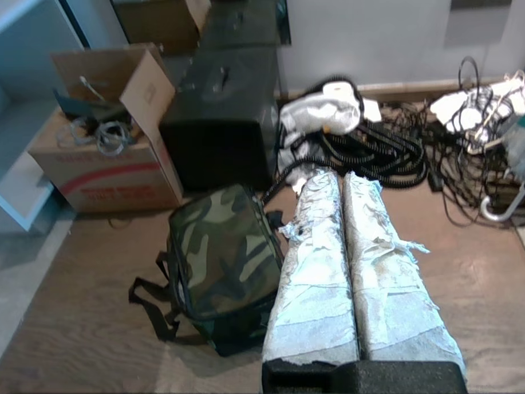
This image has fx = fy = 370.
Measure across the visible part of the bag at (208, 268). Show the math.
True size ~ 34.3 cm
Edges: (189, 343), (230, 186)
Size in the image = sqrt((230 - 189)**2 + (343 - 186)**2) = 162 px
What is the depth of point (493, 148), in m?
1.003
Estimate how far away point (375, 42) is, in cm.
111.4
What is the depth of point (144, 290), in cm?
84.8
